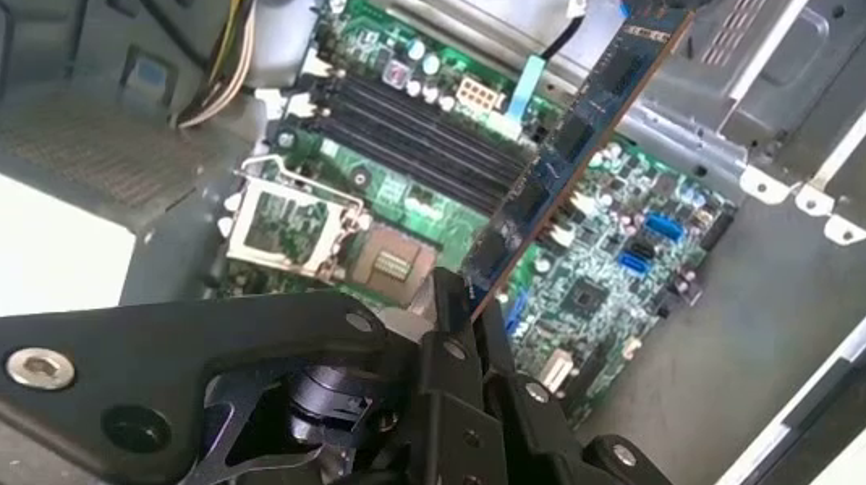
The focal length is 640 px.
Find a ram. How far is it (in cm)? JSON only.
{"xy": [586, 123], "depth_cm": 14.0}
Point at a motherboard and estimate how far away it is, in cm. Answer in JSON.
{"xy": [617, 265], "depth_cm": 37.0}
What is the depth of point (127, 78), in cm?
33.5
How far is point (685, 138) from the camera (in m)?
0.345
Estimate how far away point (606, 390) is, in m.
0.410
